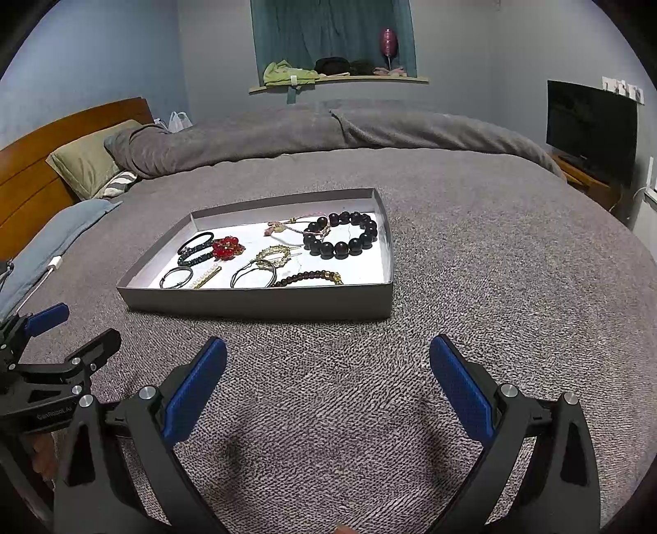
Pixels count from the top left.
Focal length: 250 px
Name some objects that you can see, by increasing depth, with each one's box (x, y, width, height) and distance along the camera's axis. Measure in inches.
gray shallow box: [117, 188, 277, 132]; 7.0 in
brown bead bracelet: [272, 270, 71, 17]; 8.9 in
black bead bracelet: [303, 211, 75, 48]; 10.1 in
red bead bracelet: [211, 236, 34, 24]; 11.4 in
gray blanket: [105, 101, 458, 77]; 32.9 in
green cloth: [263, 60, 57, 26]; 67.7 in

